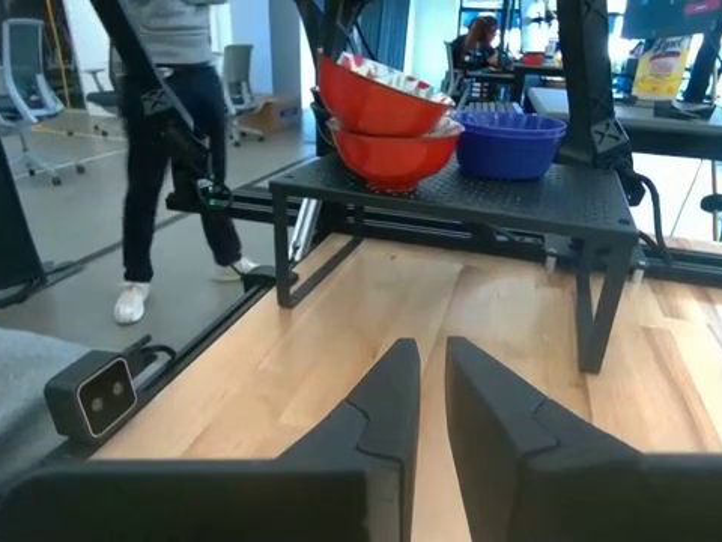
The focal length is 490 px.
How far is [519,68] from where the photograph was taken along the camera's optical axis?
10.779 ft

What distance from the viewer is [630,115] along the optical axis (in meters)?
0.912

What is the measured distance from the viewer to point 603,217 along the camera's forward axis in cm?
39.1

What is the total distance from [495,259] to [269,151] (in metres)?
3.938

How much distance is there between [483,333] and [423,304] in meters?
0.080

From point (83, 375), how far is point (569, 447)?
0.350 m

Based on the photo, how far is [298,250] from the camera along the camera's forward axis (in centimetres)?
63.6

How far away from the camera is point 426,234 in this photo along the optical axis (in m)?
0.681

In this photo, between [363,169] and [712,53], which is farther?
[712,53]

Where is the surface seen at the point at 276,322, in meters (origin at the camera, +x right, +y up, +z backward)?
(-0.084, -0.052, -0.498)

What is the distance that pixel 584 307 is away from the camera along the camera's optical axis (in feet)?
1.705

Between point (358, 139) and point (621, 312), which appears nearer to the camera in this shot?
point (358, 139)

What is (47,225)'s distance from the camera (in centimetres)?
304.3

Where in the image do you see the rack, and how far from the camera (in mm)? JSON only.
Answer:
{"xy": [468, 190], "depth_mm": 453}

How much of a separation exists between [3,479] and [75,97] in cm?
526.2

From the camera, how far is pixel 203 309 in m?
2.188

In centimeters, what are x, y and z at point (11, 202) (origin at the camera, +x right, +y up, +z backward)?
(-152.2, 29.9, -221.5)

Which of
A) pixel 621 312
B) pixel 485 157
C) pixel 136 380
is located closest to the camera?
pixel 136 380
